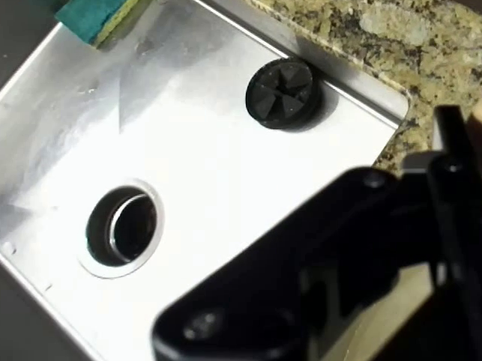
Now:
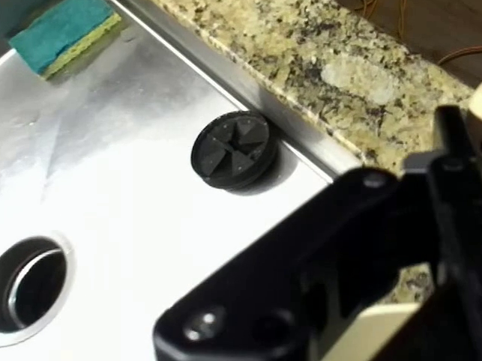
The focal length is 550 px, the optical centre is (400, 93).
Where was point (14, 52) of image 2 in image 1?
[62, 25]
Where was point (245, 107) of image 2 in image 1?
[285, 54]
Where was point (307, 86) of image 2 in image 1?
[349, 36]
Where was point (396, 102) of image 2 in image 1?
[431, 42]
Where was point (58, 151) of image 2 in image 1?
[124, 112]
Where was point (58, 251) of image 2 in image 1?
[144, 196]
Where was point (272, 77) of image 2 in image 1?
[316, 31]
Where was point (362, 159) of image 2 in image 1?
[407, 95]
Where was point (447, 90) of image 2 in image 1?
[475, 26]
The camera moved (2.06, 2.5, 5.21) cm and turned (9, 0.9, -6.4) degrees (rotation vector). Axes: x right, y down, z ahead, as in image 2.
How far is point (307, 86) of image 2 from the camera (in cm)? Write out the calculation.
Match in image 1: (349, 36)
Lens distortion: small
Corrected for the turn = (349, 36) rotated by (-9, -0.9, 6.4) degrees = (342, 117)
Parallax in x = 342 − 307 = 35 px
Pixels from centre = 342 − 400 = -58 px
Depth = (focal length × move right − pixels from centre × move ahead) ÷ parallax = (550 × 2.06 − (-58) × 5.21) ÷ 35 = (1133 − (-302.18)) ÷ 35 = 1435.18 ÷ 35 = 41.0 cm
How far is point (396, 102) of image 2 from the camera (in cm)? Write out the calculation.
Match in image 1: (431, 42)
Lens distortion: small
Corrected for the turn = (431, 42) rotated by (-9, -0.9, 6.4) degrees = (423, 132)
Parallax in y = 132 − 102 = 30 px
Pixels from centre = 132 − 93 = 39 px
Depth = (focal length × move down − pixels from centre × move ahead) ÷ parallax = (550 × 2.5 − 39 × 5.21) ÷ 30 = (1375 − 203.19) ÷ 30 = 1171.81 ÷ 30 = 39.1 cm
